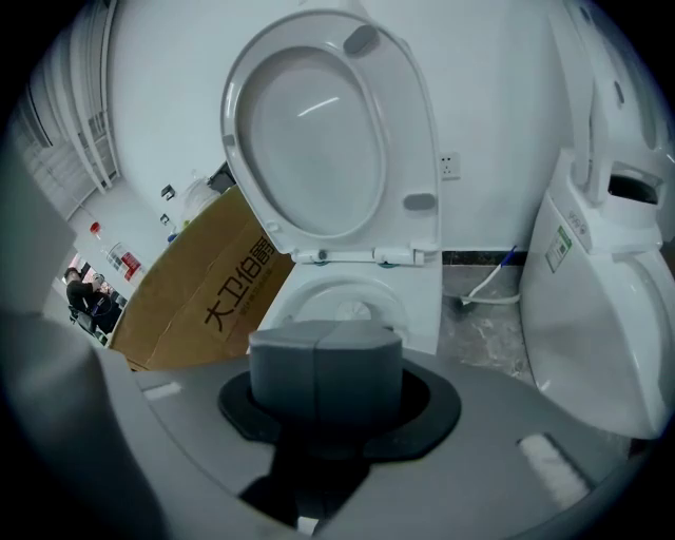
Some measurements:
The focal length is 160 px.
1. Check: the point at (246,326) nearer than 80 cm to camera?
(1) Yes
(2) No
1
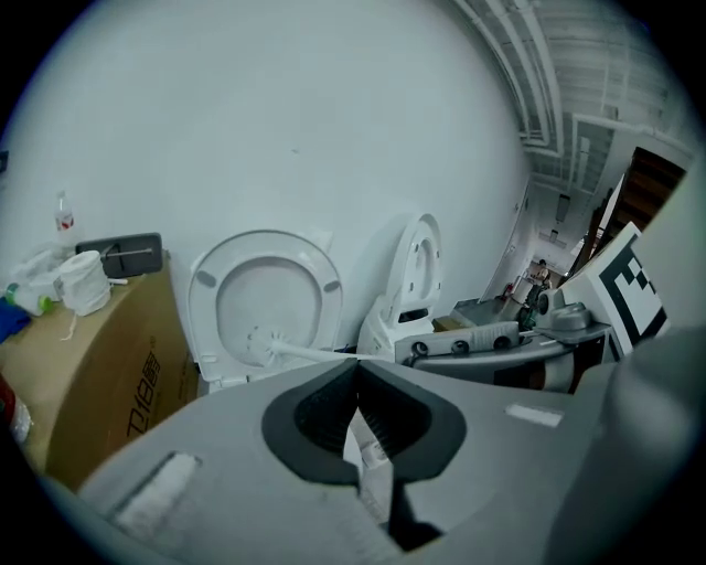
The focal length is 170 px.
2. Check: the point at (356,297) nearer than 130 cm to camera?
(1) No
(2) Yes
2
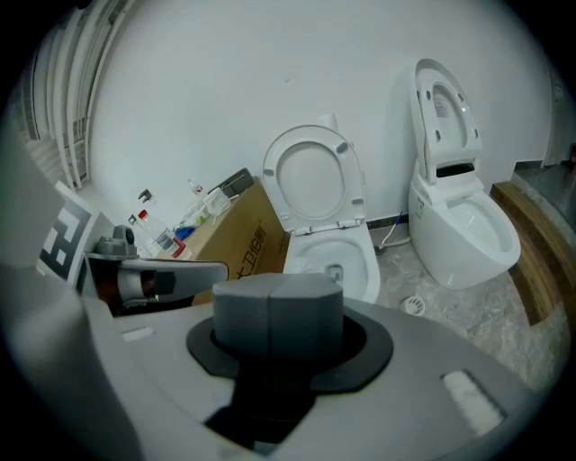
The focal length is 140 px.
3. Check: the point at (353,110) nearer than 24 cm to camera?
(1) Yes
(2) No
2
